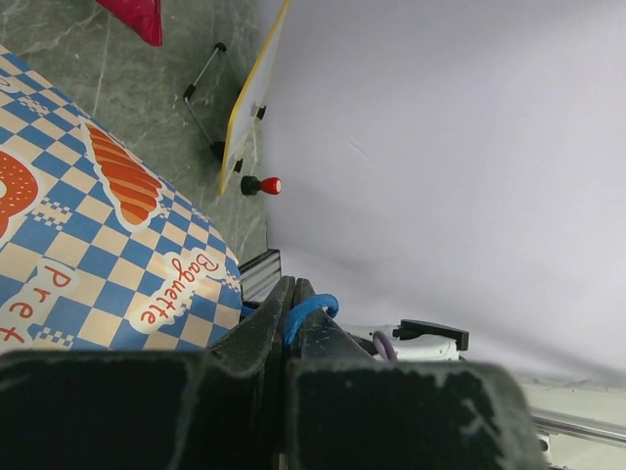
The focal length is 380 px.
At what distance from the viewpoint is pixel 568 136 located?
0.684 meters

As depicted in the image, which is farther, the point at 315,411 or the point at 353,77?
the point at 353,77

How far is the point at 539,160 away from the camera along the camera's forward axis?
2.337 feet

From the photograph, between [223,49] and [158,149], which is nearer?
[158,149]

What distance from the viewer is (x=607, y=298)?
754 mm

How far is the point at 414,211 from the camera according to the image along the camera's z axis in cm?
82.3

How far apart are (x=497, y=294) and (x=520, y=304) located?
52 mm

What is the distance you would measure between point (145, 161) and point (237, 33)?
351 millimetres

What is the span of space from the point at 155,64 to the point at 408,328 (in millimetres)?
540

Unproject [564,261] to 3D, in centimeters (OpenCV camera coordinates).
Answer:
(50.5, 4.8, 75.7)

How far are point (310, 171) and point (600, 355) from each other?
0.737m

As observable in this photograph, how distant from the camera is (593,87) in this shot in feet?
2.135

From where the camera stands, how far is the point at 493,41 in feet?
2.259

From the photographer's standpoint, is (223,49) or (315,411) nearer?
(315,411)

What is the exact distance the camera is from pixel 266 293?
12.0 centimetres

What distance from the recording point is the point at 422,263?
85.4 cm

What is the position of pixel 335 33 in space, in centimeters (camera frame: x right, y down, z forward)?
(4.8, -42.0, 78.5)
